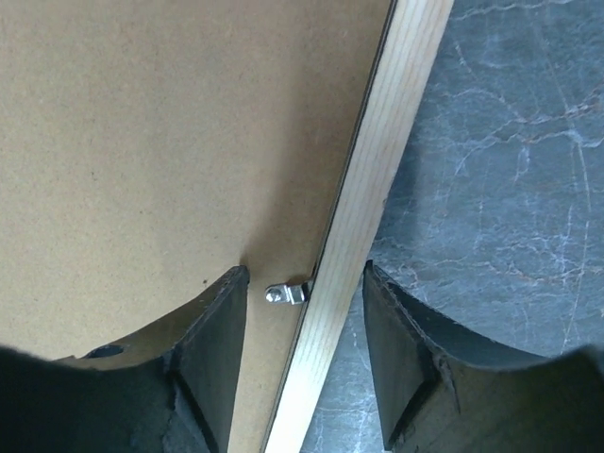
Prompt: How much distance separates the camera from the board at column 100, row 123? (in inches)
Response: 5.4 inches

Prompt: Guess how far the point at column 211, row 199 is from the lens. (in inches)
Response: 5.7 inches

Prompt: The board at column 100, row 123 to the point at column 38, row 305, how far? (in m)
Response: 0.084 meters

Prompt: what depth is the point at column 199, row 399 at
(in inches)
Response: 3.2 inches

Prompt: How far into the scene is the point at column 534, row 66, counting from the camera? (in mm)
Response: 129 millimeters

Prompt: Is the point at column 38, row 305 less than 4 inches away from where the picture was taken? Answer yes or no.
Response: No

